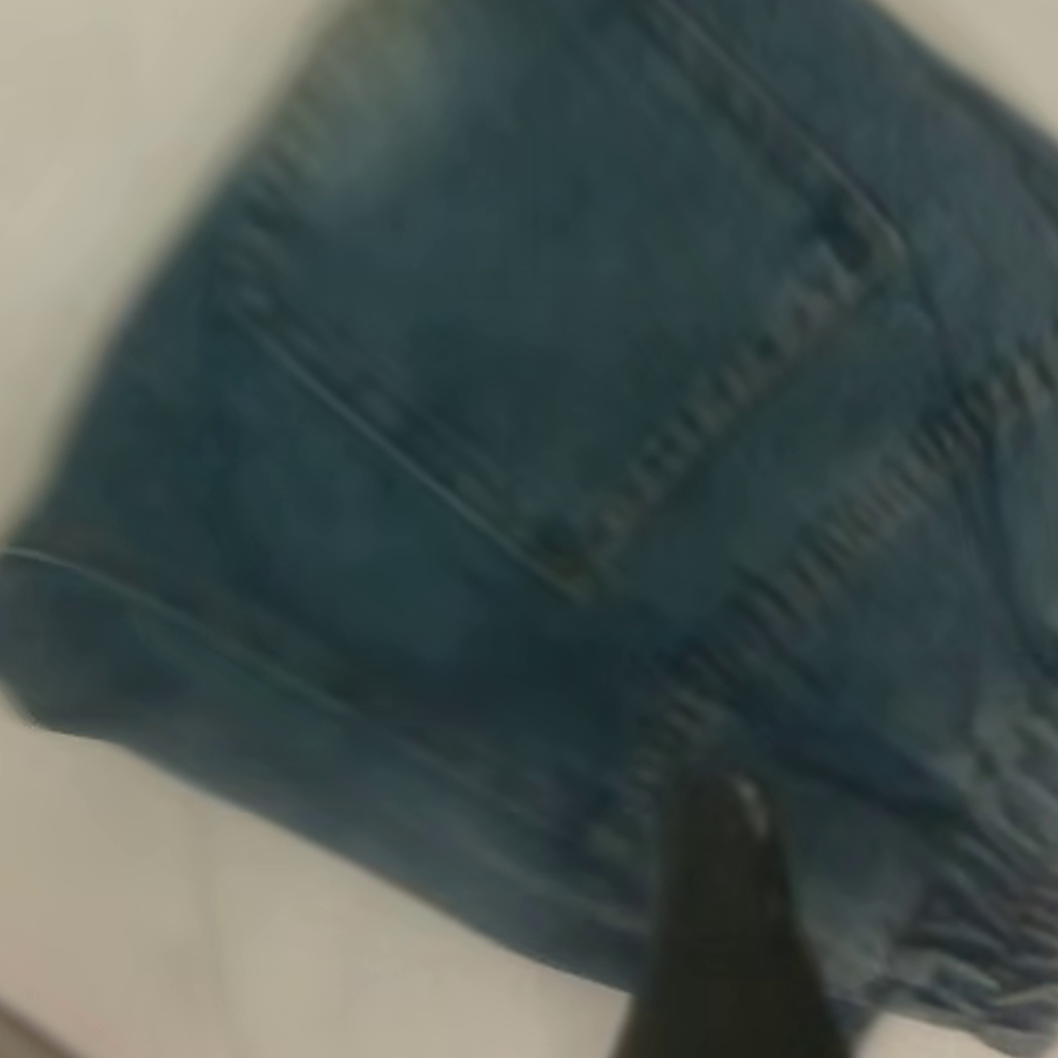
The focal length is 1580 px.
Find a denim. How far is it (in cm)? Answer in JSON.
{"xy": [623, 403], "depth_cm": 39.6}
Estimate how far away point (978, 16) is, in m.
0.398
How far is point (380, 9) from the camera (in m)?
0.391
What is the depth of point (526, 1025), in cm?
41.7
